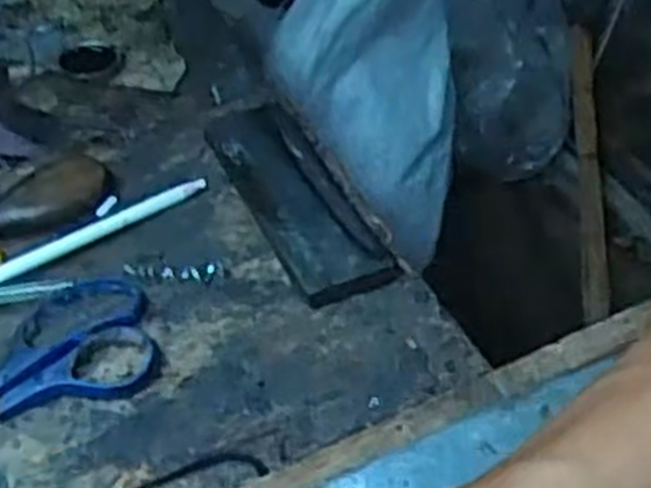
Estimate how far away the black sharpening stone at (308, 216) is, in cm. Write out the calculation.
Edge pixels: (220, 115), (359, 293)
True size ≈ 13.1 cm
Size in pixels = √((359 - 220)² + (293 - 115)²) = 226 px
Focal length ≈ 1010 px
Depth = focal length × true size / size in pixels = 1010 × 13.1 / 226 = 58.5 cm
